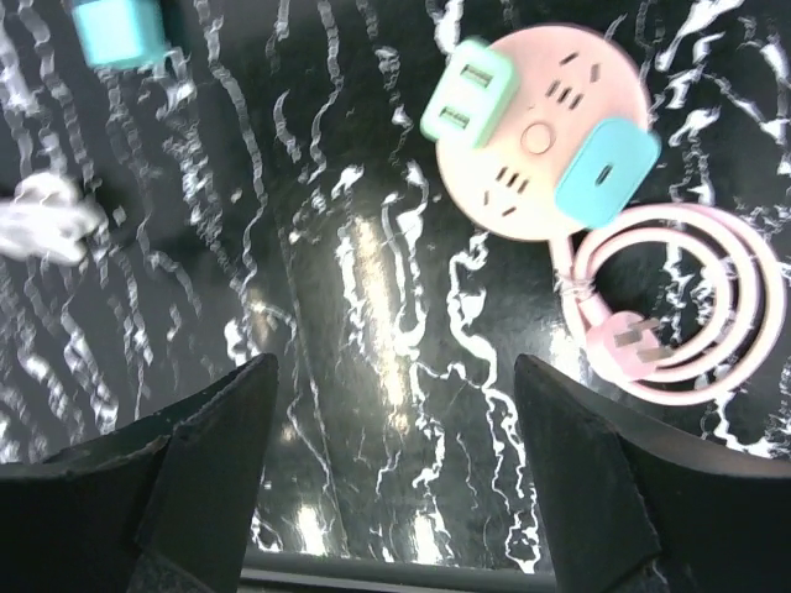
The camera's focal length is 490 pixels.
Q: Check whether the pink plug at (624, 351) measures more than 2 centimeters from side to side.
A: yes
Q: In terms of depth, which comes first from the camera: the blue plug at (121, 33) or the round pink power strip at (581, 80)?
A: the round pink power strip
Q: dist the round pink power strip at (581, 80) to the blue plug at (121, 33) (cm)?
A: 26.5 centimeters
